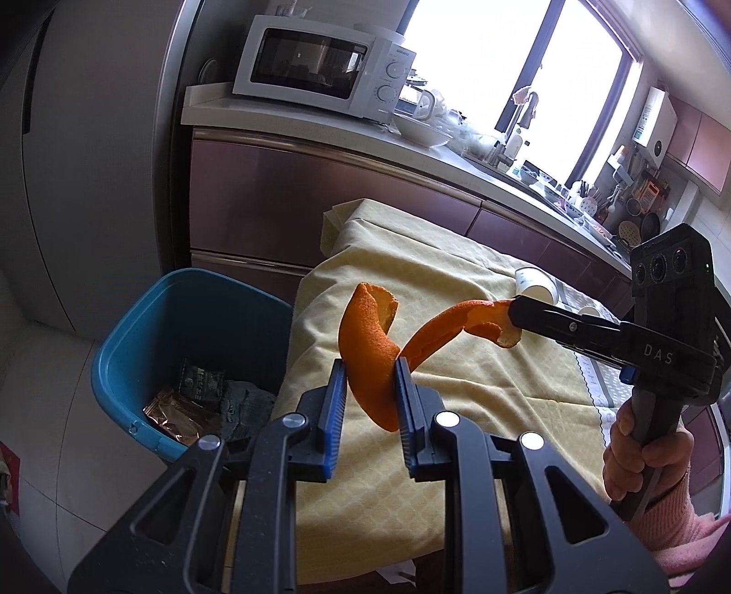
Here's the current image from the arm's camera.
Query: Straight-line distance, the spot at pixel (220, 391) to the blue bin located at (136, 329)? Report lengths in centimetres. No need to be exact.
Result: ~16 cm.
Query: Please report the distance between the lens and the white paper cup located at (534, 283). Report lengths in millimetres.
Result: ~336 mm.
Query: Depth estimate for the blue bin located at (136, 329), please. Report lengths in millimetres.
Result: ~217 mm.
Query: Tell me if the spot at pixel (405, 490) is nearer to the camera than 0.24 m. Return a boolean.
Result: True
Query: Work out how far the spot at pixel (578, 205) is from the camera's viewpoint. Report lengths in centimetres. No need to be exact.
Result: ~130 cm.
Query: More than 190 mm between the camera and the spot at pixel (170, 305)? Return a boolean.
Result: True
